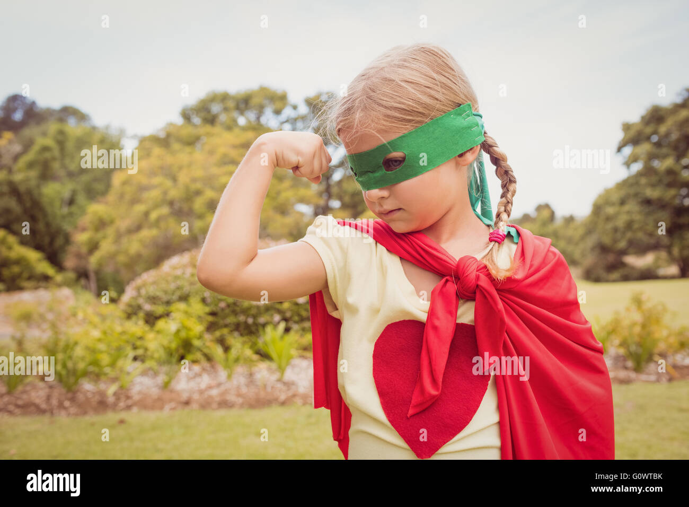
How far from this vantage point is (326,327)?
175 centimetres

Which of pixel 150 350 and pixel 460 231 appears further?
pixel 150 350

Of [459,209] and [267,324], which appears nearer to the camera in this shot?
[459,209]

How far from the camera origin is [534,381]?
5.22ft

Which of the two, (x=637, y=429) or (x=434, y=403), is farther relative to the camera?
(x=637, y=429)

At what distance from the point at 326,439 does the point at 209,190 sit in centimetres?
675

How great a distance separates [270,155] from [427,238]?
21.4 inches

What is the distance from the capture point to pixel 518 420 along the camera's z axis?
1489mm

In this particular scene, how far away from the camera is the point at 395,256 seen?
1.63m

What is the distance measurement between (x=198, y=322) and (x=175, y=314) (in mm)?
353

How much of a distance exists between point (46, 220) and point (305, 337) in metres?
12.0

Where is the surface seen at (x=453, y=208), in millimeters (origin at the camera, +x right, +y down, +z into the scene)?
(349, -144, 1663)

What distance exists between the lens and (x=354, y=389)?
150cm

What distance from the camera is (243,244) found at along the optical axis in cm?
143

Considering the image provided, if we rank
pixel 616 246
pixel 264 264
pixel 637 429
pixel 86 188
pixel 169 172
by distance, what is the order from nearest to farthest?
pixel 264 264, pixel 637 429, pixel 169 172, pixel 616 246, pixel 86 188

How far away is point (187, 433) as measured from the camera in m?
4.68

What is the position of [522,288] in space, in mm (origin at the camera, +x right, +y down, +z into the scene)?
(537, 105, 1566)

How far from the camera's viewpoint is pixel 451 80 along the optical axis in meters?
1.63

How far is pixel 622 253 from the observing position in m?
13.8

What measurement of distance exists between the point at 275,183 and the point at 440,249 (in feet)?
30.3

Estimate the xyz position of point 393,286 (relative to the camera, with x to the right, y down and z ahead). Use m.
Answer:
(0.15, 0.10, 1.55)

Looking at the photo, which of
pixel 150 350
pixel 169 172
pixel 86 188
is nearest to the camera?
pixel 150 350
